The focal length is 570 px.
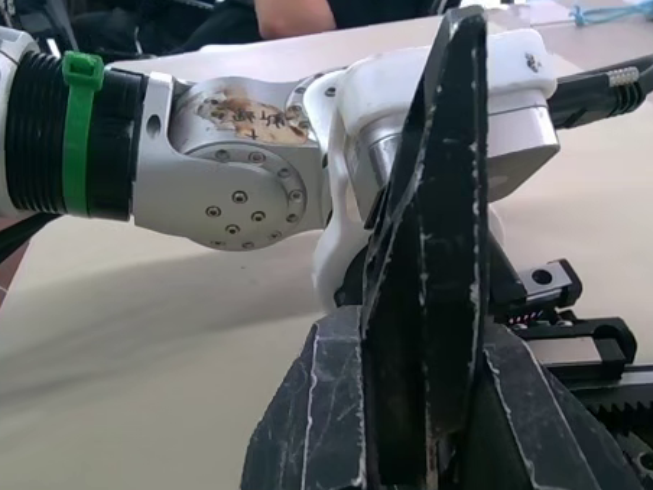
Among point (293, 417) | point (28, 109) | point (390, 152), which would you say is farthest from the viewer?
point (28, 109)

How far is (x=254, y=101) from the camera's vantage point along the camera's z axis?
21.7cm

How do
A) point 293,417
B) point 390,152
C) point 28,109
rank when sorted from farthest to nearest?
point 28,109, point 390,152, point 293,417

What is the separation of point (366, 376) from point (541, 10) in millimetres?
610

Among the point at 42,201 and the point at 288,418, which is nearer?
the point at 288,418

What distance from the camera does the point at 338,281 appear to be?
0.178m

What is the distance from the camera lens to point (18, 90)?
190mm

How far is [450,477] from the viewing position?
0.262ft

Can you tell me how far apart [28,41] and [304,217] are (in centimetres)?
11.2

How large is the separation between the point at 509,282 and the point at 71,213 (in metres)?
0.155

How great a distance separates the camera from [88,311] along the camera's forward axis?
254 millimetres

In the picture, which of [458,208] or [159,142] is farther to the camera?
[159,142]

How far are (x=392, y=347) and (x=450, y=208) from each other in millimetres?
19

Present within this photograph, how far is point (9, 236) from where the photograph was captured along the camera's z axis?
0.743 ft

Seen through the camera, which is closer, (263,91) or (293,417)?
(293,417)

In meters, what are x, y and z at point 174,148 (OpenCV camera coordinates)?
(-0.052, -0.033, 0.204)

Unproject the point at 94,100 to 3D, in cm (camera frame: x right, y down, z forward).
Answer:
(-7.6, -4.8, 19.6)

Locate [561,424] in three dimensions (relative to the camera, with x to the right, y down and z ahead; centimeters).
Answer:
(2.7, 2.1, 6.3)

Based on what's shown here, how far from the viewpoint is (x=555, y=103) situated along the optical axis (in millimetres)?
136

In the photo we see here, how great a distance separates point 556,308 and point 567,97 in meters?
0.053

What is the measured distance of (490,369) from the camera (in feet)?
0.233

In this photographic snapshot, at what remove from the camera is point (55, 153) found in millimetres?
195
